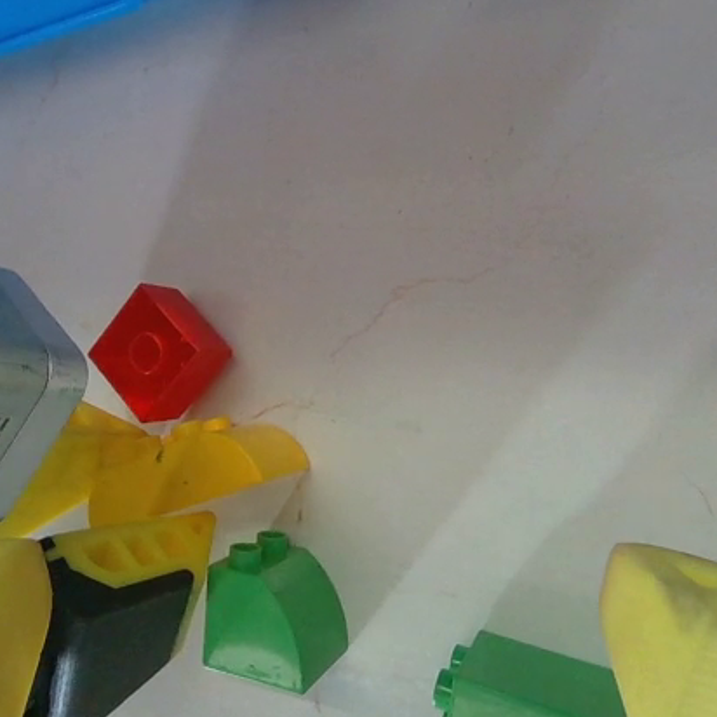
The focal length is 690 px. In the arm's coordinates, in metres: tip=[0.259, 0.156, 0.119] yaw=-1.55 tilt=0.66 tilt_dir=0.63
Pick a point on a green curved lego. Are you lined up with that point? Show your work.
Green curved lego: pixel (275, 625)
Going straight down, the gripper lands at: (478, 474)
Gap right in the picture ≈ -0.049 m
Gap up in the picture ≈ -0.039 m
Picture right, in the arm's axes = (cos(yaw), sin(yaw)) = (cos(-1.55), sin(-1.55)) = (0.021, -1.000)
Picture up, in the arm's axes = (-sin(yaw), cos(yaw)) = (1.000, 0.021)
Move = gap right × picture right + gap up × picture up = -0.049 × (0.021, -1.000) + (-0.039) × (1.000, 0.021) = (-0.040, 0.048) m
New position = tip + move = (0.259, 0.156) + (-0.040, 0.048) = (0.219, 0.204) m
Length of the move = √((-0.040)² + 0.048²) = 0.062 m
Lined up (within 0.02 m)? 0.062 ≥ 0.02, so no
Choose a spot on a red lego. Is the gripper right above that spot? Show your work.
Red lego: pixel (159, 352)
Going straight down, the gripper lands at: (478, 474)
Gap right in the picture ≈ -0.093 m
Gap up in the picture ≈ 0.034 m
Picture right, in the arm's axes = (cos(yaw), sin(yaw)) = (cos(-1.55), sin(-1.55)) = (0.021, -1.000)
Picture up, in the arm's axes = (-sin(yaw), cos(yaw)) = (1.000, 0.021)
Move = gap right × picture right + gap up × picture up = -0.093 × (0.021, -1.000) + 0.034 × (1.000, 0.021) = (0.032, 0.094) m
New position = tip + move = (0.259, 0.156) + (0.032, 0.094) = (0.291, 0.250) m
Length of the move = √(0.032² + 0.094²) = 0.099 m
Lined up (within 0.02 m)? 0.099 ≥ 0.02, so no
